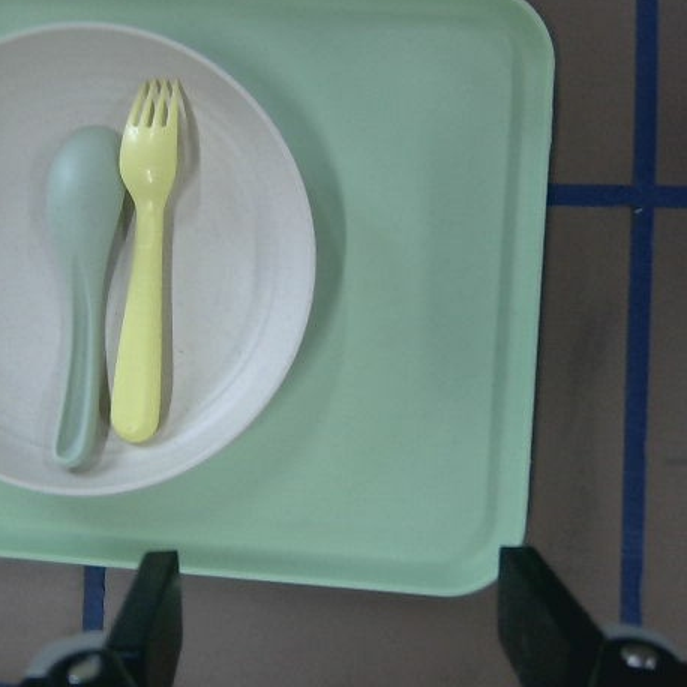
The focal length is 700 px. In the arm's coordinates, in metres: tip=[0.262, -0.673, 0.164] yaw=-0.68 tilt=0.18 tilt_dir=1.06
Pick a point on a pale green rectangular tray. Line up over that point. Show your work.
Pale green rectangular tray: at (380, 476)
Going straight down, the gripper lands at: (326, 480)
Offset right in the image: about 0.025 m
Offset up in the image: about 0.002 m
Image right, in the arm's axes = (cos(yaw), sin(yaw)) = (cos(-0.68), sin(-0.68)) = (0.778, -0.629)
Image up, in the arm's axes = (-sin(yaw), cos(yaw)) = (0.629, 0.778)
Move = offset right * image right + offset up * image up = 0.025 * (0.778, -0.629) + 0.002 * (0.629, 0.778) = (0.021, -0.014) m
New position = tip + move = (0.262, -0.673) + (0.021, -0.014) = (0.283, -0.687) m
Length of the move = sqrt(0.021^2 + (-0.014)^2) = 0.025 m
Lined up to begin with (within 0.02 m)? 0.025 >= 0.02, so no
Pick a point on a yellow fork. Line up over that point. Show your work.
Yellow fork: at (150, 138)
Going straight down, the gripper lands at: (326, 480)
Offset right in the image: about -0.072 m
Offset up in the image: about 0.151 m
Image right, in the arm's axes = (cos(yaw), sin(yaw)) = (cos(-0.68), sin(-0.68)) = (0.778, -0.629)
Image up, in the arm's axes = (-sin(yaw), cos(yaw)) = (0.629, 0.778)
Move = offset right * image right + offset up * image up = -0.072 * (0.778, -0.629) + 0.151 * (0.629, 0.778) = (0.039, 0.163) m
New position = tip + move = (0.262, -0.673) + (0.039, 0.163) = (0.301, -0.510) m
Length of the move = sqrt(0.039^2 + 0.163^2) = 0.168 m
Lined up to begin with (within 0.02 m)? 0.168 >= 0.02, so no
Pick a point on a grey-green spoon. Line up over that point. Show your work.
Grey-green spoon: at (83, 200)
Going straight down, the gripper lands at: (326, 480)
Offset right in the image: about -0.103 m
Offset up in the image: about 0.125 m
Image right, in the arm's axes = (cos(yaw), sin(yaw)) = (cos(-0.68), sin(-0.68)) = (0.778, -0.629)
Image up, in the arm's axes = (-sin(yaw), cos(yaw)) = (0.629, 0.778)
Move = offset right * image right + offset up * image up = -0.103 * (0.778, -0.629) + 0.125 * (0.629, 0.778) = (-0.002, 0.162) m
New position = tip + move = (0.262, -0.673) + (-0.002, 0.162) = (0.260, -0.511) m
Length of the move = sqrt((-0.002)^2 + 0.162^2) = 0.162 m
Lined up to begin with (within 0.02 m)? 0.162 >= 0.02, so no
